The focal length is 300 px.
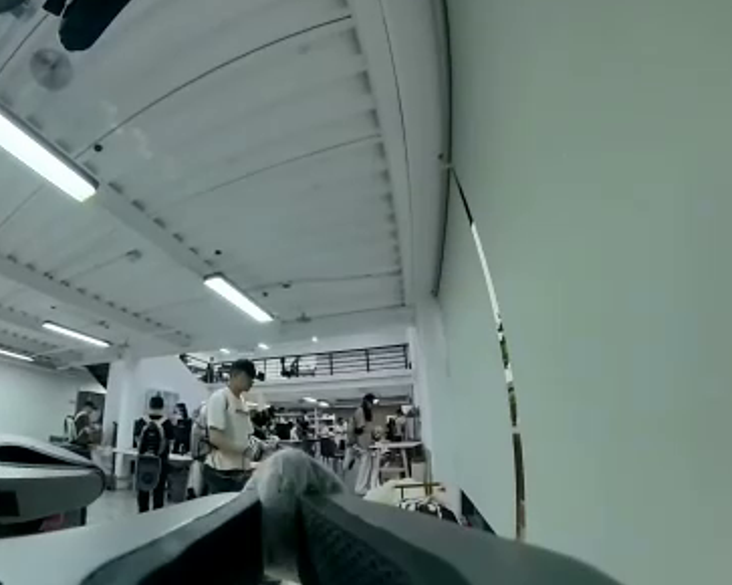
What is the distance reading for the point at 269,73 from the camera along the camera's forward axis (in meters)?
1.370

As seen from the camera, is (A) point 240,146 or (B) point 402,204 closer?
(A) point 240,146

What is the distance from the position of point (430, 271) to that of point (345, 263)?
2.829 feet

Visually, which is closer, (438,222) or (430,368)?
(438,222)

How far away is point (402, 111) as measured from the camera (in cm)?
154.9

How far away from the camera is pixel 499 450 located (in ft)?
4.241

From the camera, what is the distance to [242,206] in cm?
221.6

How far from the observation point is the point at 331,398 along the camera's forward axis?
4.868 meters

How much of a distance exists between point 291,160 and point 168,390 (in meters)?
4.175

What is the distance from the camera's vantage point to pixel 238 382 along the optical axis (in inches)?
84.35

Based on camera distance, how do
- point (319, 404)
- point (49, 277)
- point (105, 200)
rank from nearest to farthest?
1. point (105, 200)
2. point (49, 277)
3. point (319, 404)

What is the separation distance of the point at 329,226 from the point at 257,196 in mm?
698

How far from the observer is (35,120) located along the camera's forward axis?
3.406 feet

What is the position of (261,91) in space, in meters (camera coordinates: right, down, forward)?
(-0.494, -1.093, 1.451)

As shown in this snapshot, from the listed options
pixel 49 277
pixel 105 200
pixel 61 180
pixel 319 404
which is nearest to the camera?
pixel 61 180

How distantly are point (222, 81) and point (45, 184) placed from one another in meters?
1.590

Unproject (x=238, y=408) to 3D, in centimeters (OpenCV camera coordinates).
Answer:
(-92.6, 86.3, 201.5)

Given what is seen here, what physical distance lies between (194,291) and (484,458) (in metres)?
3.349

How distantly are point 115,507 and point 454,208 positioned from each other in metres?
5.193

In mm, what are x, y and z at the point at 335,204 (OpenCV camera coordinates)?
(-219, -688, 2387)

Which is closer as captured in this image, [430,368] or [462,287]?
[462,287]

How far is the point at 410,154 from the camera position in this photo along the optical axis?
1.759m

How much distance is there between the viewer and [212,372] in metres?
4.336
